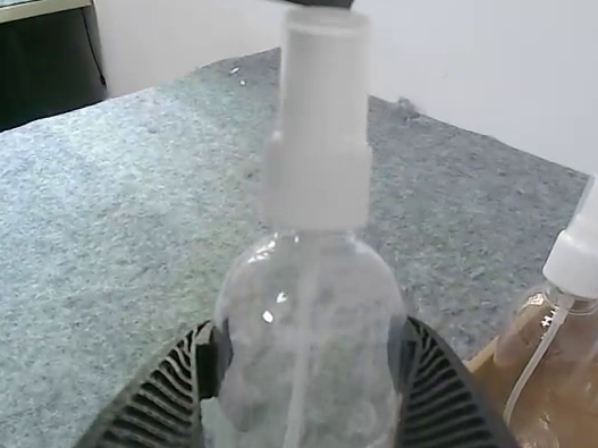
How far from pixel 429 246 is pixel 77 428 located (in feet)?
0.94

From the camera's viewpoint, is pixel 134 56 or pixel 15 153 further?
pixel 134 56

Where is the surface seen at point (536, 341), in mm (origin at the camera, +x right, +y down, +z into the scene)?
(100, 50, 210)

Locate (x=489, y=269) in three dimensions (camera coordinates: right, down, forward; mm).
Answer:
(153, 36, 402)

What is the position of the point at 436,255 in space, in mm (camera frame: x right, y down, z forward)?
(114, 26, 417)

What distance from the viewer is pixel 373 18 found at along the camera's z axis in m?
0.62

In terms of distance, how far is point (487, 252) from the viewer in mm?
418

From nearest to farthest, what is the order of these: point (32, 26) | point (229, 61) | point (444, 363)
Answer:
point (444, 363), point (229, 61), point (32, 26)

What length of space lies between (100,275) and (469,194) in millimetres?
332

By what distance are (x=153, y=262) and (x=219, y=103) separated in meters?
0.29

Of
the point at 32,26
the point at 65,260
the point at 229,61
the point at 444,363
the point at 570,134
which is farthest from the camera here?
the point at 32,26

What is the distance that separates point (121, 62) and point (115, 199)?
0.86m

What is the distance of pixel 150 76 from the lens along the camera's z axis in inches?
44.95

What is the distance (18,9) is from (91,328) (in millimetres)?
1002

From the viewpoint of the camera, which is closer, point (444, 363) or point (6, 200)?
point (444, 363)

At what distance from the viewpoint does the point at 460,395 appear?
9.5cm

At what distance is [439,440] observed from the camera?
86 mm

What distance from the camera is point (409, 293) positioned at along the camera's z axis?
0.39 m

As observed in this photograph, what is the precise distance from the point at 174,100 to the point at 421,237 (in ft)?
1.21

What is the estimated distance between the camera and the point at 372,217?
18.20 inches

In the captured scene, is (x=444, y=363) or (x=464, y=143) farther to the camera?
(x=464, y=143)

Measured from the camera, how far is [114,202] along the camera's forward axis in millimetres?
471

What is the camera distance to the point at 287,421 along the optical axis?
0.419 feet
